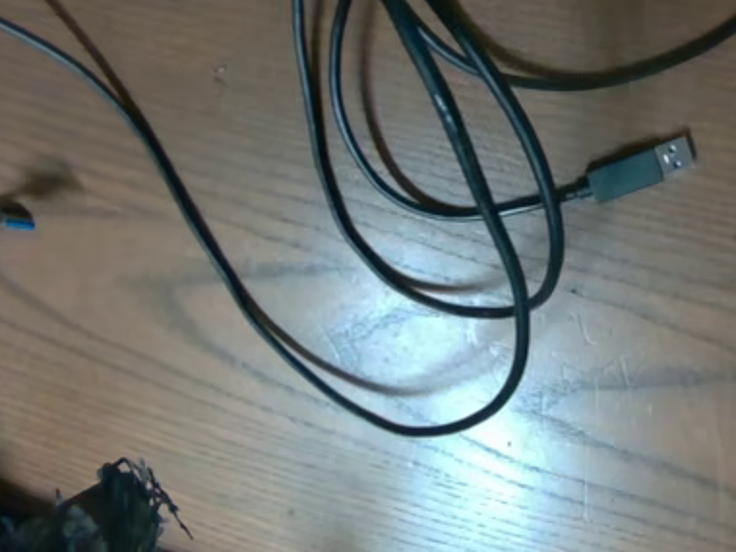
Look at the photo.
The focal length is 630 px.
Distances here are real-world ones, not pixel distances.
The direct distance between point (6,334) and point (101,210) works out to 4.1 in.
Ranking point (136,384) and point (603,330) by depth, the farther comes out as point (136,384).
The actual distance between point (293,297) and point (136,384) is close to 4.4 in.
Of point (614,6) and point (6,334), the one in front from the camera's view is point (614,6).
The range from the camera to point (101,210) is 12.8 in.
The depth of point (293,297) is 12.0 in.
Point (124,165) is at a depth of 12.4 in.
